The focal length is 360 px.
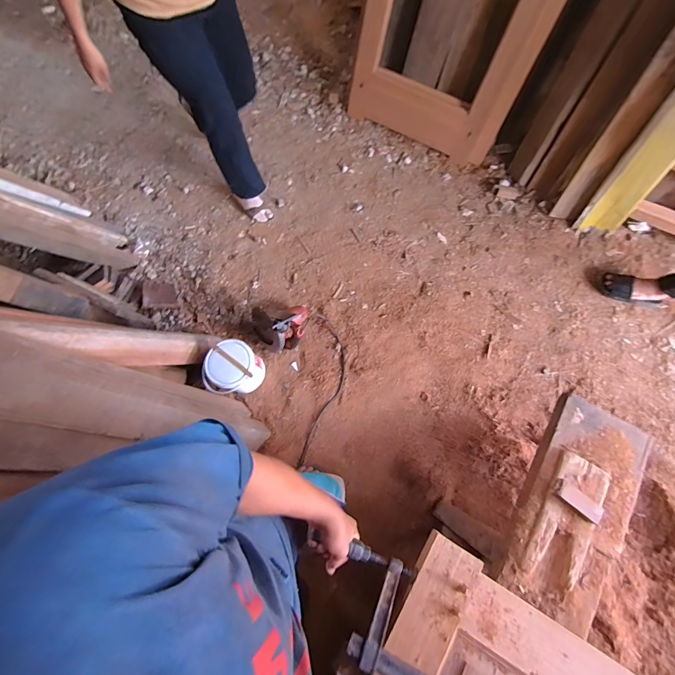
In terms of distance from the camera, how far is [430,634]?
2.019 ft

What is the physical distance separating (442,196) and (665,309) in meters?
1.12

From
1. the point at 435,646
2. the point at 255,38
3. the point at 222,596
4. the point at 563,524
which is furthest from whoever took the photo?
the point at 255,38

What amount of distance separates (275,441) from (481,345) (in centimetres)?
95.7

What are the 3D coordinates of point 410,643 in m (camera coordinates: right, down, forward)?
(0.124, 0.520, 0.609)

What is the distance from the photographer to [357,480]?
139.5cm

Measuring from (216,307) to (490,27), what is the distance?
164.5 centimetres

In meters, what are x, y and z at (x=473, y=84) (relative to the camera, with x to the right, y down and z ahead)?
(0.627, -1.169, 1.658)

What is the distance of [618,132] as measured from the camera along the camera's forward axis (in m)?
1.41

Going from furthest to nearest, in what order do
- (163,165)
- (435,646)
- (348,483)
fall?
(163,165) > (348,483) > (435,646)

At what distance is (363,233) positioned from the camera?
68.94 inches

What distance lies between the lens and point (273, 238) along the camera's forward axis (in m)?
1.73

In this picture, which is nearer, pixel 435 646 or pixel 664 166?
pixel 435 646

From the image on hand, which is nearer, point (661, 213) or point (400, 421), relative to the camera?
point (400, 421)

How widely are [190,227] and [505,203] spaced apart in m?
1.54

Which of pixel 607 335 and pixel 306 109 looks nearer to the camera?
pixel 607 335

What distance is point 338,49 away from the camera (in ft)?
6.77

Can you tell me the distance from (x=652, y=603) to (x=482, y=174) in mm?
1774

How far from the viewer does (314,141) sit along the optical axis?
1.92m

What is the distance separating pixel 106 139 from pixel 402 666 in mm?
2462

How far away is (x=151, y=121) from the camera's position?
6.396 ft

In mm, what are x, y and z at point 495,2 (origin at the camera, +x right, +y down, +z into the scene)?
(625, -1326, 1419)

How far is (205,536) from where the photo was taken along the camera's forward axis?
27.4cm
